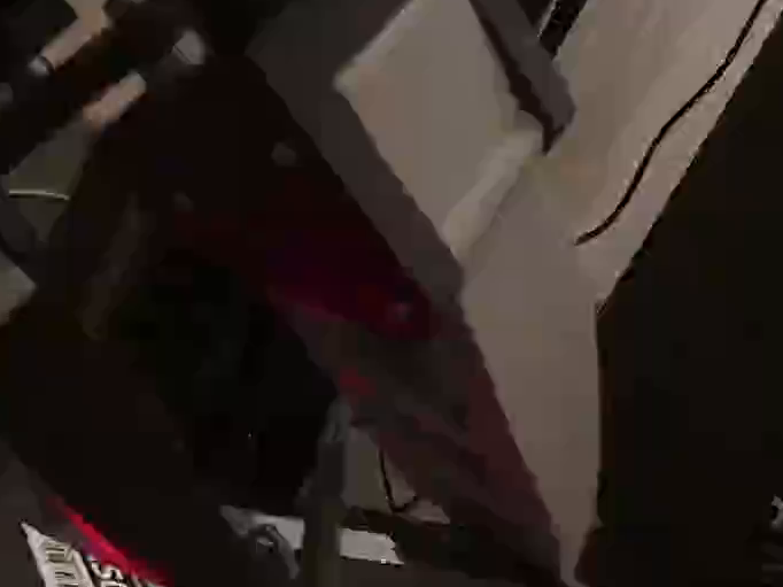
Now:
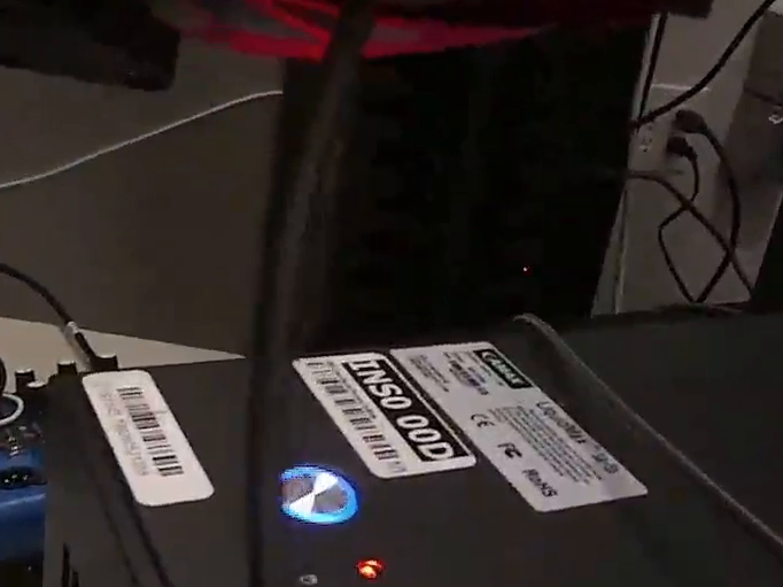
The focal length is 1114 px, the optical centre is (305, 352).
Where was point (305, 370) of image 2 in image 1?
[34, 535]
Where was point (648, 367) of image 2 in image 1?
out of view
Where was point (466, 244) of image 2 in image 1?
[204, 399]
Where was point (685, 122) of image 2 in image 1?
hidden
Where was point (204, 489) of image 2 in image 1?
out of view
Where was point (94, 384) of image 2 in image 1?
out of view
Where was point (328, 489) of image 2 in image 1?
out of view
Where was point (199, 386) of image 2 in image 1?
out of view
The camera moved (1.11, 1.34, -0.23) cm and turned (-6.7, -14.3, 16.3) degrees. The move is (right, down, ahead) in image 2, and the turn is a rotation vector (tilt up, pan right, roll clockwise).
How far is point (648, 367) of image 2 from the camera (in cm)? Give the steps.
Match in image 1: out of view, so can't triangulate
Depth by eye ≈ 29.6 cm
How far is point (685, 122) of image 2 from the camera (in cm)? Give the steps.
Match in image 1: hidden, so can't triangulate
Depth by eye ≈ 130.0 cm
